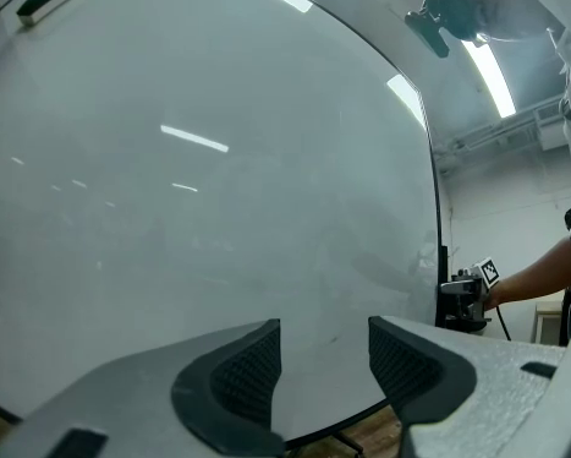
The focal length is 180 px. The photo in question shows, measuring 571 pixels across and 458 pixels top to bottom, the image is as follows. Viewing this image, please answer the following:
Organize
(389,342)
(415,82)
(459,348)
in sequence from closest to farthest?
(459,348) → (389,342) → (415,82)

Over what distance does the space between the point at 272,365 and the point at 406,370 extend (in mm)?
79

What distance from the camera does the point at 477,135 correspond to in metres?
1.619

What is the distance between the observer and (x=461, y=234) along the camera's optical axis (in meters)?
2.324

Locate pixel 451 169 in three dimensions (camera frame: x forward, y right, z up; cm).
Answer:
(254.8, 309.5, 116.7)

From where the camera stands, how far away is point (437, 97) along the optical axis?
1.615 meters

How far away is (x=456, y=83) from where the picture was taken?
1319 mm

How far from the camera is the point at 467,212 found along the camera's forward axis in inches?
89.32

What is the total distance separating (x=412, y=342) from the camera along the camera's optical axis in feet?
0.205

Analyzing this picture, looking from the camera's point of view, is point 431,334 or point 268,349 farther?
point 268,349

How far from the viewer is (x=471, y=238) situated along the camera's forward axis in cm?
214.0

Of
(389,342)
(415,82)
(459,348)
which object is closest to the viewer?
(459,348)

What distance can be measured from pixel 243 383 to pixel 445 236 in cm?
359.5

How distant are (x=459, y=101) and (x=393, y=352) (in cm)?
318.4

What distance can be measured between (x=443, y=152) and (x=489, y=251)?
5.943 ft

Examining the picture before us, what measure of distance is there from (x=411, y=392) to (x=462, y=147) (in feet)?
10.763

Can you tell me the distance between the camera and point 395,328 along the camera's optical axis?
0.260 feet

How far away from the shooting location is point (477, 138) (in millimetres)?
1685

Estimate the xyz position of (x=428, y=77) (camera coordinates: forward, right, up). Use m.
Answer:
(1.439, 1.633, 1.883)

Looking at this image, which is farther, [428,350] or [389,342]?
[389,342]

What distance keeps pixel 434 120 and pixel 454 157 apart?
844mm

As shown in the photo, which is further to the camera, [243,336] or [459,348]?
[243,336]

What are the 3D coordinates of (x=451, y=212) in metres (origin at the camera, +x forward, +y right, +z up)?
(2.564, 3.034, 0.318)
